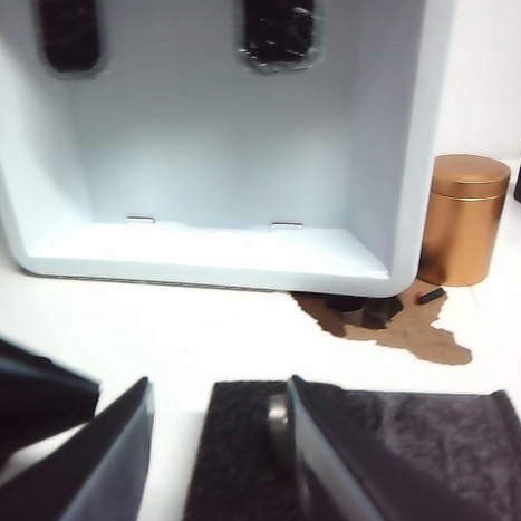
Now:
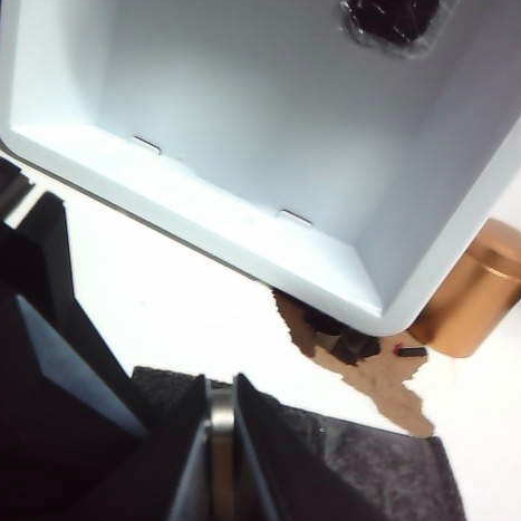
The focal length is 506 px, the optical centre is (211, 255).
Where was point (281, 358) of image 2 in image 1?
[317, 346]
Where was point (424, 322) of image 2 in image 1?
[432, 266]
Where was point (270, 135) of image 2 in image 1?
[234, 168]
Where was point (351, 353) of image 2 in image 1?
[379, 318]
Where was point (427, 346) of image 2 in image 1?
[443, 285]
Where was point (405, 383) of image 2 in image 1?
[433, 324]
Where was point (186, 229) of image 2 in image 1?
[199, 273]
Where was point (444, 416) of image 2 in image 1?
[476, 341]
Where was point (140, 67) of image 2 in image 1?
[109, 161]
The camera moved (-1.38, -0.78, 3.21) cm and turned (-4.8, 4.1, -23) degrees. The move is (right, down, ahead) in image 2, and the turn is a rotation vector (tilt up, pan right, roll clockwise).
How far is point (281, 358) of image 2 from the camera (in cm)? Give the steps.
Match in image 1: (317, 346)
Lens distortion: small
With the camera's turn undone = (317, 346) rotated by (4.8, -4.1, 23) degrees = (245, 329)
Shift in x = 245 - 281 = -36 px
Pixels from centre = 245 - 211 = 34 px
Depth = (focal length · move right - pixels from centre · move ahead) / shift = (506 · (-1.38) - 34 · 3.21) / (-36) = (-698.28 - 109.14) / (-36) = -807.42 / (-36) = 22.4 cm
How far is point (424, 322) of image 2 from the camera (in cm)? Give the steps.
Match in image 1: (432, 266)
Lens distortion: small
With the camera's turn undone = (432, 266) rotated by (4.8, -4.1, 23) degrees = (377, 301)
Shift in x = 377 - 424 = -47 px
Pixels from centre = 377 - 211 = 166 px
Depth = (focal length · move right - pixels from centre · move ahead) / shift = (506 · (-1.38) - 166 · 3.21) / (-47) = (-698.28 - 532.86) / (-47) = -1231.14 / (-47) = 26.2 cm
